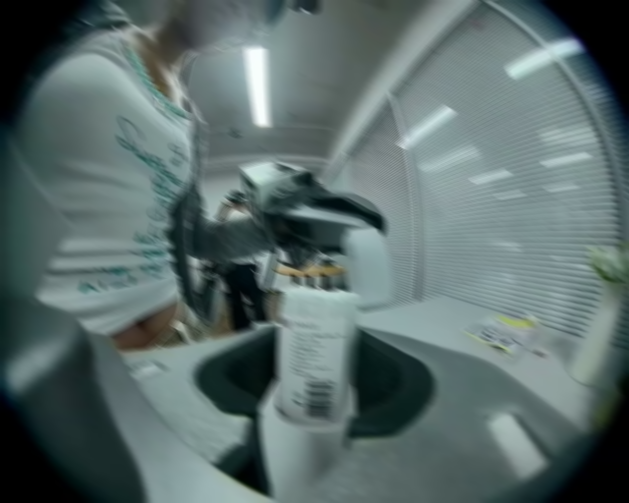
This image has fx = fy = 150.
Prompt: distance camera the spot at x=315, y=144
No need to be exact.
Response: 3.1 m

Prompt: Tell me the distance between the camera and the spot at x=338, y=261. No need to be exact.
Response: 2.7 m

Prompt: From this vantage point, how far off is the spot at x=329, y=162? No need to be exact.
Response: 2.8 m

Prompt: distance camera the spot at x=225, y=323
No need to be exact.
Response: 1.8 m

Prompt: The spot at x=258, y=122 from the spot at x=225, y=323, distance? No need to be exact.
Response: 3.1 m

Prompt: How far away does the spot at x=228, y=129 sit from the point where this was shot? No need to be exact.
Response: 2.0 m

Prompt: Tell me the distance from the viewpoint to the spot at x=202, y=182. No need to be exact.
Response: 2.8 m

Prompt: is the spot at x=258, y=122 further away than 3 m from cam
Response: no

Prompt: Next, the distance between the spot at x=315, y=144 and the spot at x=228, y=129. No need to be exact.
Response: 2.0 m

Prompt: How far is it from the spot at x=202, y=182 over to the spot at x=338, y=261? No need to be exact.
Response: 3.6 m

